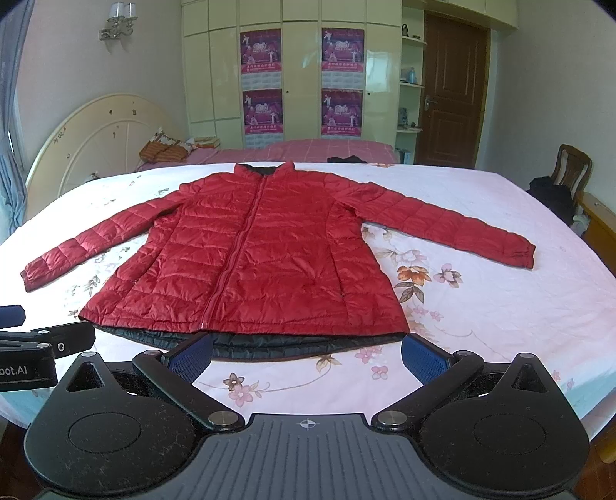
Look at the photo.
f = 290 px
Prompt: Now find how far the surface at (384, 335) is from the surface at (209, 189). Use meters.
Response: 0.56m.

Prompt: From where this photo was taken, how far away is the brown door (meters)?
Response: 2.41m.

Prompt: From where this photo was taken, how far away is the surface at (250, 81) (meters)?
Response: 2.13m.

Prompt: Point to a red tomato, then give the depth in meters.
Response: The camera can't see the red tomato from here.

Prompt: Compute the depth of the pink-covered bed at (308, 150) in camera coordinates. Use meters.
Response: 1.84m.

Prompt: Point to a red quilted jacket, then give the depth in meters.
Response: (262, 254), 0.46m

